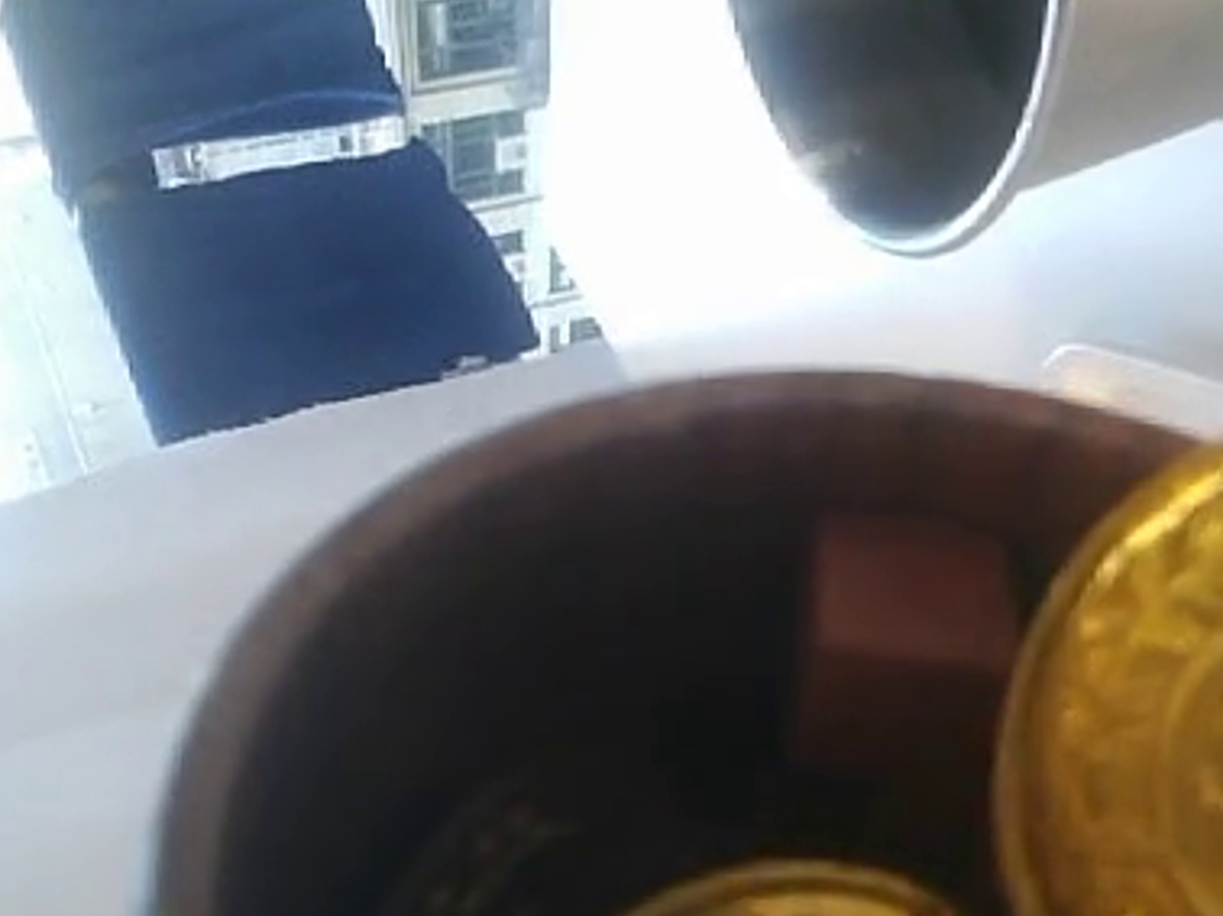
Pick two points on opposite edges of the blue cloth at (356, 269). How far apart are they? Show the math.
Real size ~ 30.3 cm
Endpoints: (116, 326), (488, 238)
Size in pixels = sqrt((488 - 116)**2 + (326 - 238)**2) = 382 px
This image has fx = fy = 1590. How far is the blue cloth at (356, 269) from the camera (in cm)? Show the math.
Depth = focal length * real size / size in pixels = 1590 * 30.3 / 382 = 126.1 cm
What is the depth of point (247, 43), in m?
1.43
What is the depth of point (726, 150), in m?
0.56
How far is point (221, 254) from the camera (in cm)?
130.5
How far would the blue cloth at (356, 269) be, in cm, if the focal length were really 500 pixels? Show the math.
Depth = focal length * real size / size in pixels = 500 * 30.3 / 382 = 39.7 cm
